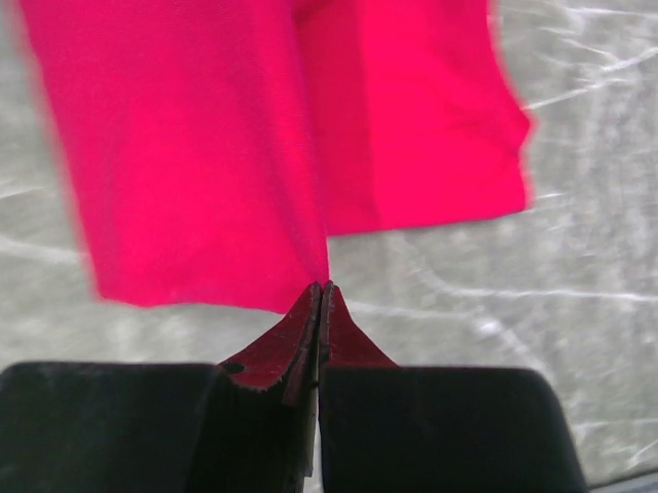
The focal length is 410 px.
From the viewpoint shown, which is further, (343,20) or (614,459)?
(614,459)

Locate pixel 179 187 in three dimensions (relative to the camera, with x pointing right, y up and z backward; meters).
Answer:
(-0.097, 0.035, -0.247)

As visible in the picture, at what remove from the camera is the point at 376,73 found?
9.62 inches

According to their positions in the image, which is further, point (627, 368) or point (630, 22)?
point (627, 368)

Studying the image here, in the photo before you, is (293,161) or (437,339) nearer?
(293,161)

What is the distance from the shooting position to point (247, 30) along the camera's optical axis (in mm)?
220

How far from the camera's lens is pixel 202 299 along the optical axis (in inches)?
10.37

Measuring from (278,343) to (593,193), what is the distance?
29.3cm

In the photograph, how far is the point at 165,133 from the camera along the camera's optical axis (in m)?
0.240

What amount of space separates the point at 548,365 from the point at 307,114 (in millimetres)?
270

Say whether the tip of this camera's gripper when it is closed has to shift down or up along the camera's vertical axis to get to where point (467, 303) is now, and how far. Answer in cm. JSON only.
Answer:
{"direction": "down", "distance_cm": 2.6}

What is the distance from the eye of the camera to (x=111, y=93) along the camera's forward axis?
23.2cm

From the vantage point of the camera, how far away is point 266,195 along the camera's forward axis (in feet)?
0.810

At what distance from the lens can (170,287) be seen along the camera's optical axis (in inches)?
10.23

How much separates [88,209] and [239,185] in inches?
3.70

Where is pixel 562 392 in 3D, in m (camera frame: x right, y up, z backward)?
(0.187, -0.123, -0.332)

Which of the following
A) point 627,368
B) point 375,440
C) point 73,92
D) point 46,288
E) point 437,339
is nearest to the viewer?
point 375,440

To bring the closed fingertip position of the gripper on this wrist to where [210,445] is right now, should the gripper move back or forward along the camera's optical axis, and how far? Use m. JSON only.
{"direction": "back", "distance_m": 0.115}

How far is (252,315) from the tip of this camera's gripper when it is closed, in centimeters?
14.4

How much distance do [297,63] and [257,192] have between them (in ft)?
0.259

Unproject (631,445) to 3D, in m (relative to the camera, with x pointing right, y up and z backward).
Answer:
(0.262, -0.178, -0.355)

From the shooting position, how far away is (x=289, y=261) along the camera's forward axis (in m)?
0.254

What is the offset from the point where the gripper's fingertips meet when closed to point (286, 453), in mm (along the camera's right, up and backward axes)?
(-3, -14, 87)

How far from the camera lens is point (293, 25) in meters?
0.230

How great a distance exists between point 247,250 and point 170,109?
0.095 meters

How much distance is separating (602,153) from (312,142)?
0.211 metres

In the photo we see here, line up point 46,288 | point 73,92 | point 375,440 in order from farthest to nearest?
point 46,288 > point 73,92 > point 375,440
